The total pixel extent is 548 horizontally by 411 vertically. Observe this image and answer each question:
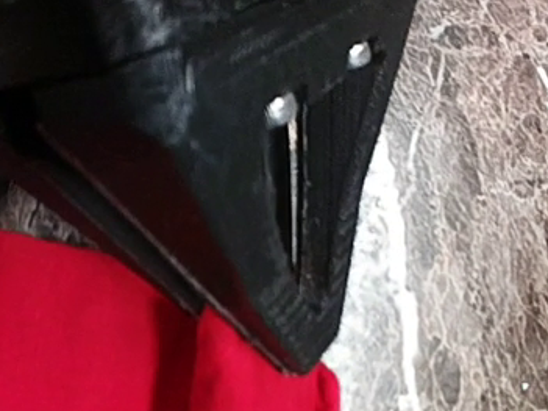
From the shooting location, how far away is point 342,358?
12.7 cm

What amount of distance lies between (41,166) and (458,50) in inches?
5.33

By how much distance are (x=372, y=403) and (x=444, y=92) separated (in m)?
0.091

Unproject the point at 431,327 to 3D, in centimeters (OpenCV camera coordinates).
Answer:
(4.2, 3.1, 13.5)

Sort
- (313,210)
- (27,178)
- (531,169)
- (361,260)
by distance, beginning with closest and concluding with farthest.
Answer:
(27,178) < (313,210) < (361,260) < (531,169)

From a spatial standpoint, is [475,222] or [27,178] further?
[475,222]

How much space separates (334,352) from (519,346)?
0.191 ft

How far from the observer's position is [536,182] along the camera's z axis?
0.511ft

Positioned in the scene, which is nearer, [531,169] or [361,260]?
[361,260]

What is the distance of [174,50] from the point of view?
46 mm

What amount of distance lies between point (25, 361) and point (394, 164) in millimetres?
105

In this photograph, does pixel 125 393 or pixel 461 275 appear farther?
pixel 461 275

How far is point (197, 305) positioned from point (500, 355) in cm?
9.1

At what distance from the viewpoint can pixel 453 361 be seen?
13.4cm

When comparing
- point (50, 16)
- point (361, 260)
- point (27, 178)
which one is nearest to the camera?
point (50, 16)

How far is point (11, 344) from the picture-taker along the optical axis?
10.4 centimetres

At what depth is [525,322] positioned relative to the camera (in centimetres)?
14.3

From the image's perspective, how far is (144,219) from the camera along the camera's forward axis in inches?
2.61

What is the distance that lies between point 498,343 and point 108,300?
0.345 feet

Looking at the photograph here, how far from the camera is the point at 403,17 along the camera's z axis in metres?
0.085

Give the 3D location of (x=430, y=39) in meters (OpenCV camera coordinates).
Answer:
(0.049, -0.052, 0.158)

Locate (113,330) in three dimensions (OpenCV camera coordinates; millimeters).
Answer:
(-35, 27, 111)

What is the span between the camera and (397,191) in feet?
0.465
